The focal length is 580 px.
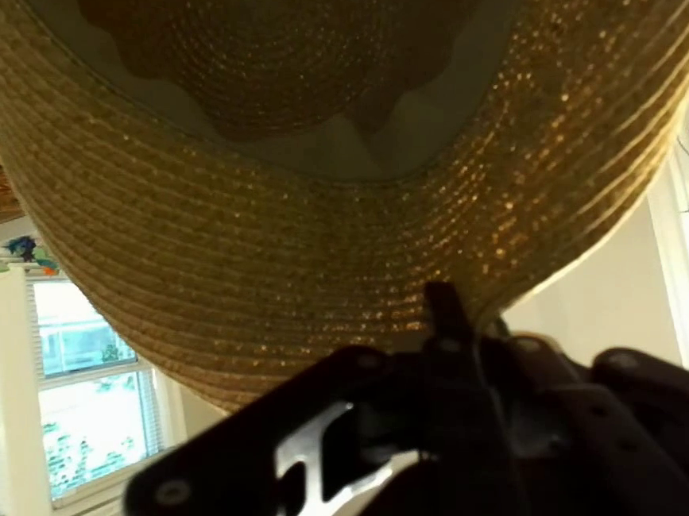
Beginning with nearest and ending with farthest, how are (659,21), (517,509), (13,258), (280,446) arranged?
1. (517,509)
2. (280,446)
3. (659,21)
4. (13,258)

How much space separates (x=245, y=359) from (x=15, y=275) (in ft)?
7.086

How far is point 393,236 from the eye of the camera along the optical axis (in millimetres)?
165

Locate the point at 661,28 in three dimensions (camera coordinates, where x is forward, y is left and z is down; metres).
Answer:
(0.146, -0.079, -0.058)

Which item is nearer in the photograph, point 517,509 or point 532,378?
point 517,509

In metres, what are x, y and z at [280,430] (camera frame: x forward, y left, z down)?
(0.098, 0.011, 0.029)

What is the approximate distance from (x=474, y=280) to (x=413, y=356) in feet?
0.114

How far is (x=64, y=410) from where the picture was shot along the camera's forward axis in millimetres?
2270

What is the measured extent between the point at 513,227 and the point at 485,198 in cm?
1.1

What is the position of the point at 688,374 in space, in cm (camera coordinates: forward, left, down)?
(11.6, -6.9, 2.3)

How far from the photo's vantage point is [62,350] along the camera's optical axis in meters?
2.289

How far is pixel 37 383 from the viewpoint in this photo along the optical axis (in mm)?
2084

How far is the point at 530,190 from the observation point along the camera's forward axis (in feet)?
0.503

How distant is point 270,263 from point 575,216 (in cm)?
8.2

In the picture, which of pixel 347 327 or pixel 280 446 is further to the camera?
pixel 347 327

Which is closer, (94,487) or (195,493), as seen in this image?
(195,493)

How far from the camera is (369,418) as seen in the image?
12.0 centimetres

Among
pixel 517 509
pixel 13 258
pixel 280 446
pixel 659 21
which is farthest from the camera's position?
pixel 13 258

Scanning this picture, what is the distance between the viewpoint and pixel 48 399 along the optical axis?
2.219 m

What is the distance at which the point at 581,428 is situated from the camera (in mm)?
92

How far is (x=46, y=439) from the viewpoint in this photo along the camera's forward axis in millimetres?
2143

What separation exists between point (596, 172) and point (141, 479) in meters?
0.125

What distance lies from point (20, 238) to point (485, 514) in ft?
7.004
